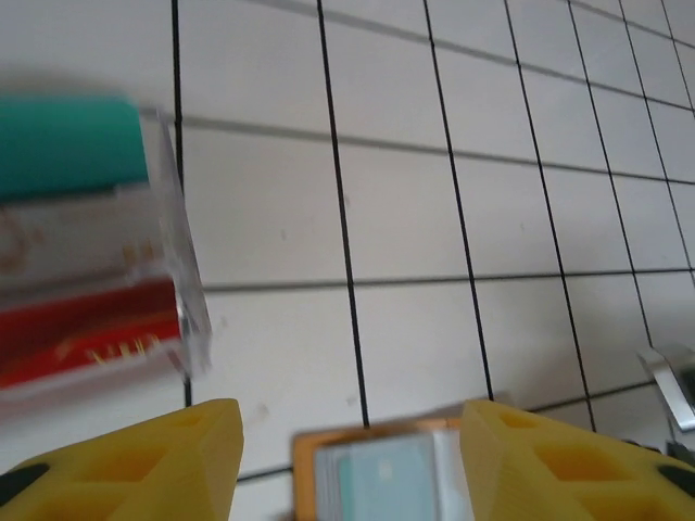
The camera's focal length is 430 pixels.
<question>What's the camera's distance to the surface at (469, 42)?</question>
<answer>Depth: 37.2 cm.</answer>
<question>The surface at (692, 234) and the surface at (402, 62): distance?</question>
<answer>The distance is about 37.8 cm.</answer>
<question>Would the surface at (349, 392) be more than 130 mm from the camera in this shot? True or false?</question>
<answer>true</answer>
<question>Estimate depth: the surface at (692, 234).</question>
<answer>About 46.2 cm.</answer>
